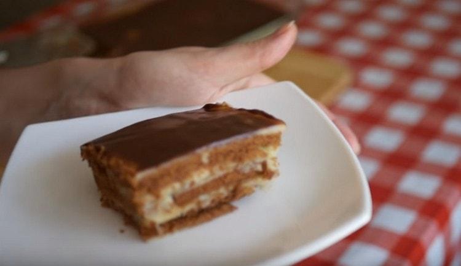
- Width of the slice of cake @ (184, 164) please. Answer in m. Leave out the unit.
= 0.050
